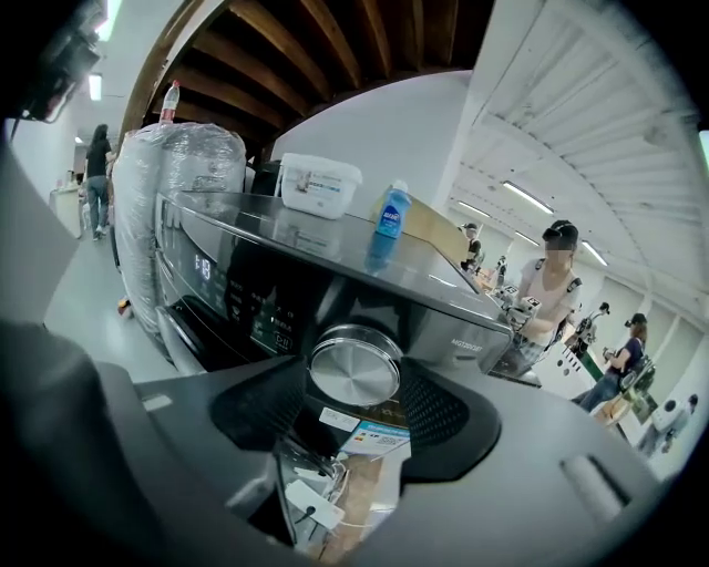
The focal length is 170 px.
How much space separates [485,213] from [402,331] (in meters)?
6.284

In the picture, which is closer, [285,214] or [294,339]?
[294,339]

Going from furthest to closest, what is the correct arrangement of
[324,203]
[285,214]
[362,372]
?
[324,203] > [285,214] > [362,372]

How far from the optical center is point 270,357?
0.136m

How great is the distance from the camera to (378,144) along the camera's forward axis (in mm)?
1201

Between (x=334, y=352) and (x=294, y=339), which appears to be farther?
(x=294, y=339)

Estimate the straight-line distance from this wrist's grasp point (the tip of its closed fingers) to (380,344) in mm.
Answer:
28

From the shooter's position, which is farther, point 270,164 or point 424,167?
point 424,167

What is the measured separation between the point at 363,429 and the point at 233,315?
0.575 feet

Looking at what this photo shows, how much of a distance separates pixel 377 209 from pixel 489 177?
383.4cm

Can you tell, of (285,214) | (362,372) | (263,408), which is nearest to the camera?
(263,408)

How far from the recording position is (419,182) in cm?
126.1

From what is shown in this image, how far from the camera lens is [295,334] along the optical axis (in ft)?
0.397

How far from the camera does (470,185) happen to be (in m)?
3.557

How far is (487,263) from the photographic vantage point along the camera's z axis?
4.804 m

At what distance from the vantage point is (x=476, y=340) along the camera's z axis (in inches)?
3.71

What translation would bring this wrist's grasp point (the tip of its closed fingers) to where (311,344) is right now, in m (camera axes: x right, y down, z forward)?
(-0.026, -0.003, 0.013)

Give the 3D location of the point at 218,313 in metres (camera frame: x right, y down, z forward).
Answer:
(-0.142, 0.036, 0.144)

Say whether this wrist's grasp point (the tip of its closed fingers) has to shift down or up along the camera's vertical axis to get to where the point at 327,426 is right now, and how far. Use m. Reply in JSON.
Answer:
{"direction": "down", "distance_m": 0.113}

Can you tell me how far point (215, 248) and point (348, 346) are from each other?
14.2 centimetres

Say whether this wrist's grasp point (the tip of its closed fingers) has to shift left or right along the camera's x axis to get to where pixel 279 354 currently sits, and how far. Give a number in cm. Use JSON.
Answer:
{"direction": "left", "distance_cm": 5.9}

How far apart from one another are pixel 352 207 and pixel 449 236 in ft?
3.082

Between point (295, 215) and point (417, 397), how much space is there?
10.75 inches

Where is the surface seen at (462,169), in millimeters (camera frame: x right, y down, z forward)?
(2456, -2512, 3037)

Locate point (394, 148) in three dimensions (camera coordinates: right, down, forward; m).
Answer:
(0.336, -1.109, 1.188)

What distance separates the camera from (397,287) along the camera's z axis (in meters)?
0.100

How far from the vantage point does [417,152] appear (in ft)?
3.802
